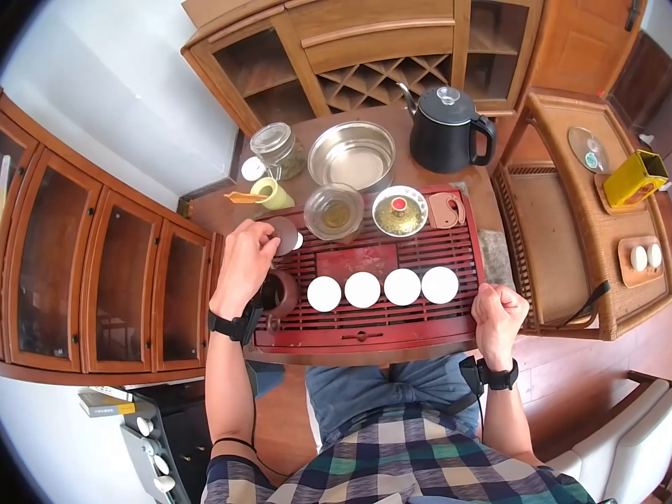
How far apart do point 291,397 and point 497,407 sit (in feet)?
3.257

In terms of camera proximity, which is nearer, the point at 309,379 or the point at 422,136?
the point at 422,136

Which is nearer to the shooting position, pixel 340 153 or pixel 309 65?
pixel 340 153

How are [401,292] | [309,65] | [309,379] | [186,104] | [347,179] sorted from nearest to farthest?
[401,292] < [347,179] < [309,379] < [309,65] < [186,104]

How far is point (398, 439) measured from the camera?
324mm

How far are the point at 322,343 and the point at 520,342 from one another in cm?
96.8

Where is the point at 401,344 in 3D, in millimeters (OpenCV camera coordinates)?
(102, 148, 385)

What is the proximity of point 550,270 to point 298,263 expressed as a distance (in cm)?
88.6

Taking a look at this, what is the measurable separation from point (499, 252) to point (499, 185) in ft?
2.158

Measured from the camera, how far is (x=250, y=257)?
0.342 m

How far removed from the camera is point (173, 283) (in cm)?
121.4

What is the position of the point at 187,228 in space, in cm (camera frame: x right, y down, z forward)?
(-69.5, -10.7, 106.7)

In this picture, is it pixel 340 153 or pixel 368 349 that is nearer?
pixel 368 349

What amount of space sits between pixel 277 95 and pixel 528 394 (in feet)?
6.585

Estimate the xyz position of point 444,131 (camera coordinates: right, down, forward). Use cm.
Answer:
(20.0, -22.7, 41.7)

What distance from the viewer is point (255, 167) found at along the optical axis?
0.587 metres

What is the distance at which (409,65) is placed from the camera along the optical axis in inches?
36.85

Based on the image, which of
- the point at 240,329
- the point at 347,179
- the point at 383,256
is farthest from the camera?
the point at 347,179

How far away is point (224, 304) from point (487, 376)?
1.292ft

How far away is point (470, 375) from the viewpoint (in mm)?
328

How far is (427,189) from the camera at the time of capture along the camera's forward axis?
0.434 m

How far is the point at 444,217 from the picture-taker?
41.1 cm

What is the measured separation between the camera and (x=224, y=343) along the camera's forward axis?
12.22 inches
